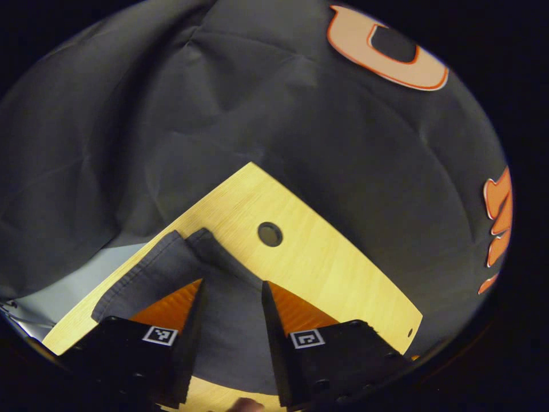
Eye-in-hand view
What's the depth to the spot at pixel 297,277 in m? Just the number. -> 0.345
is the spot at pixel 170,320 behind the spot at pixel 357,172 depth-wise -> no
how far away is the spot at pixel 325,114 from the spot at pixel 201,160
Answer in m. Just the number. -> 0.400
